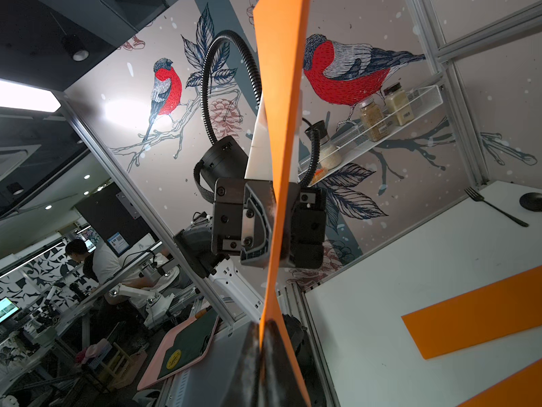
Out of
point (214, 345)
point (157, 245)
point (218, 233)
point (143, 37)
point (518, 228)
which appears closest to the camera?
point (218, 233)

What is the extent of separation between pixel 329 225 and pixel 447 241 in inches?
13.36

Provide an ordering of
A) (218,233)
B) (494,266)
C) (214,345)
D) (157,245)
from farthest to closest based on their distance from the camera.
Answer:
(157,245) → (214,345) → (494,266) → (218,233)

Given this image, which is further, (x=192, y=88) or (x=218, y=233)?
(x=192, y=88)

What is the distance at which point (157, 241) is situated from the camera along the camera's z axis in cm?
92.4

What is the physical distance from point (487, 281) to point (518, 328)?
109 mm

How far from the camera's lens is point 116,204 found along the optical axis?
33.28 inches

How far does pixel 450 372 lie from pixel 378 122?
1.788ft

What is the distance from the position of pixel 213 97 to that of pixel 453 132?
80.3cm

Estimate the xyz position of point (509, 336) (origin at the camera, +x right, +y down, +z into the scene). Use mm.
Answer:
(430, 225, 440)

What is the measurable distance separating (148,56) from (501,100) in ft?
3.308

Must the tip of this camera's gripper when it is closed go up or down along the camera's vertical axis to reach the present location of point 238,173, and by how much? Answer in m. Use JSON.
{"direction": "up", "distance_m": 0.084}

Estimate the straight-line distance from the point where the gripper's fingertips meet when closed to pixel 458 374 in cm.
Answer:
53.6

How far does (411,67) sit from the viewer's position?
0.735 metres

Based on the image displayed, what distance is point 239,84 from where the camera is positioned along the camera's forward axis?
706mm

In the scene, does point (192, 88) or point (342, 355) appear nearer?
point (342, 355)

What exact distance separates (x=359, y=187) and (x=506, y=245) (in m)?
0.384

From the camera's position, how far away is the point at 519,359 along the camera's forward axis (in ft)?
1.347

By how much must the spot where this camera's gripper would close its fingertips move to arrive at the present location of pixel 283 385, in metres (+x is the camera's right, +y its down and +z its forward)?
(0.008, -0.003, -0.032)

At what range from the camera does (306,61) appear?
70.6cm

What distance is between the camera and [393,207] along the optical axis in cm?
85.6

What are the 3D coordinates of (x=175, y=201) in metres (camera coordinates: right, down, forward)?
(-0.335, -0.007, 0.778)

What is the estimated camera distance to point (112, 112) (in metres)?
0.686

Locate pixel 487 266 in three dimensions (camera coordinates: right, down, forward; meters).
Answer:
(0.505, 0.136, 0.564)

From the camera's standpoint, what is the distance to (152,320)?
1292mm

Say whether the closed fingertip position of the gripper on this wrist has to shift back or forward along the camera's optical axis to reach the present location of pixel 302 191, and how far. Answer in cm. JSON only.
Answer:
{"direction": "forward", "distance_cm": 12.0}
